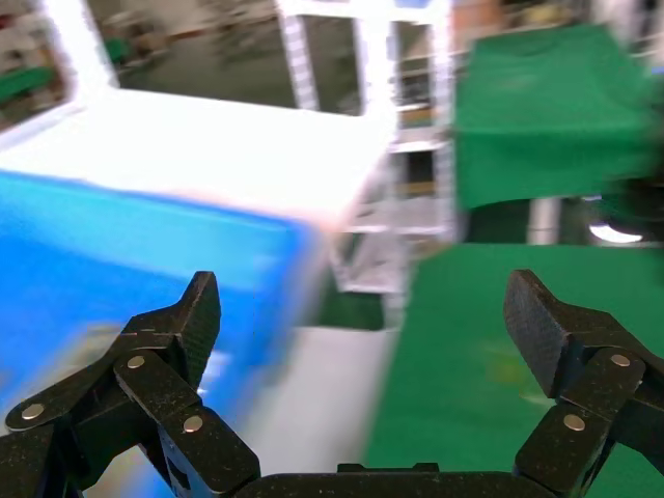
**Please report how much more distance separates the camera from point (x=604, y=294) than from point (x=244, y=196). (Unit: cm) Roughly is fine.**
18 cm

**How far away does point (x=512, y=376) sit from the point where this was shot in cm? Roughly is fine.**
59 cm

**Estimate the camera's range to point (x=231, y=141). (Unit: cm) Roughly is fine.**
58 cm

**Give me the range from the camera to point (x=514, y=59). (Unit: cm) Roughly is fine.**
184 cm

